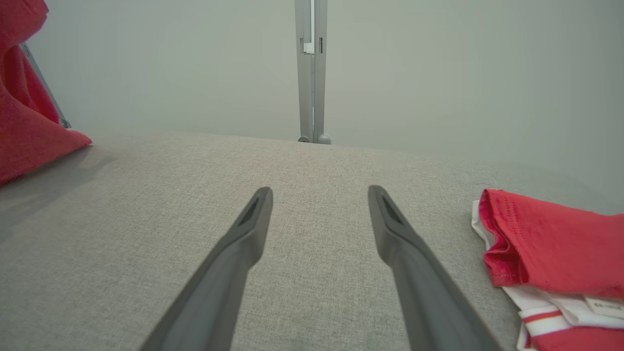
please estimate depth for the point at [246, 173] The depth is 32.0 cm.
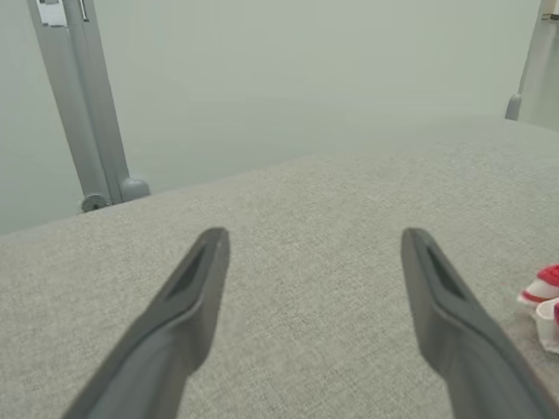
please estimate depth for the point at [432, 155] The depth is 43.7 cm.
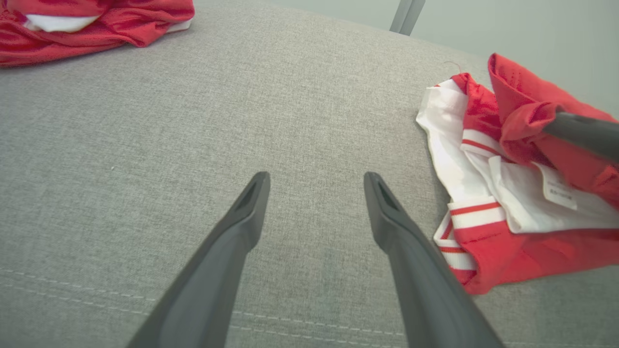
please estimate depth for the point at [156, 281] The depth is 12.1 cm.
